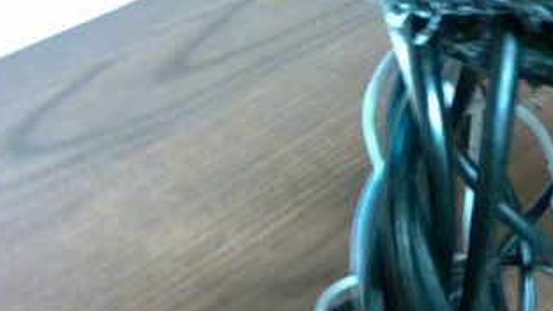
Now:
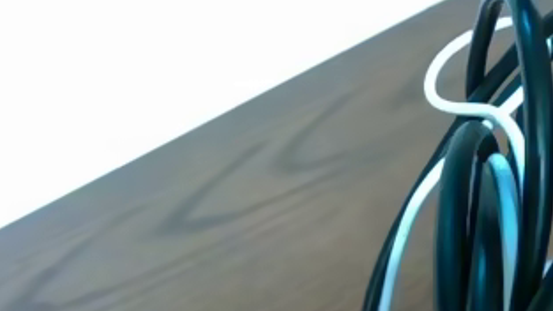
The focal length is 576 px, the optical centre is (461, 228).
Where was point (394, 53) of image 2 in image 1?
[160, 19]
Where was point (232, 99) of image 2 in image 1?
out of view
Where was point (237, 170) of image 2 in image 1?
out of view
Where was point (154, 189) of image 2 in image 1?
out of view
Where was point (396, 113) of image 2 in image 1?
[160, 87]
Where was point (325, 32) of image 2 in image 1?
out of view
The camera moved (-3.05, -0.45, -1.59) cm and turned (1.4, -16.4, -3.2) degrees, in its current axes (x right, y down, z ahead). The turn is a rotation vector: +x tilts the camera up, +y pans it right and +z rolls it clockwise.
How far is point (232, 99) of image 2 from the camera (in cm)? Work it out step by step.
Same point in image 1: out of view, so can't triangulate
Depth by eye ≈ 48.5 cm
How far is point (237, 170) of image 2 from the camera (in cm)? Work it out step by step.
Same point in image 1: out of view, so can't triangulate
Depth by eye ≈ 43.5 cm
